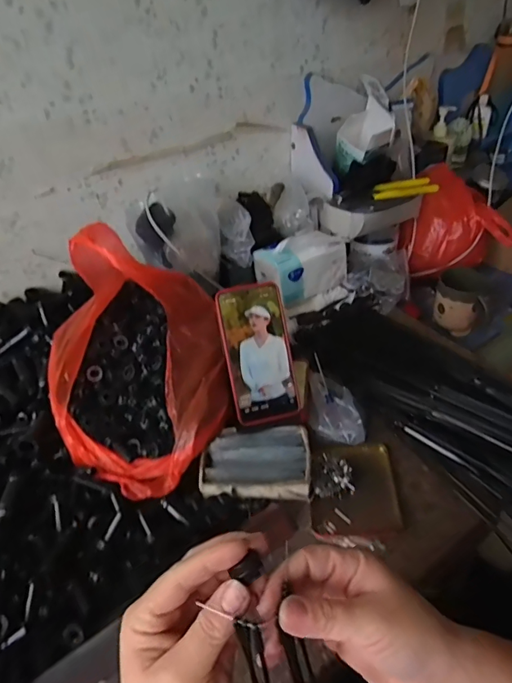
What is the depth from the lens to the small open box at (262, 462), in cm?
54.2
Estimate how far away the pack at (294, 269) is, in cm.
79.5
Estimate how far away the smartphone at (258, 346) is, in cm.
53.8
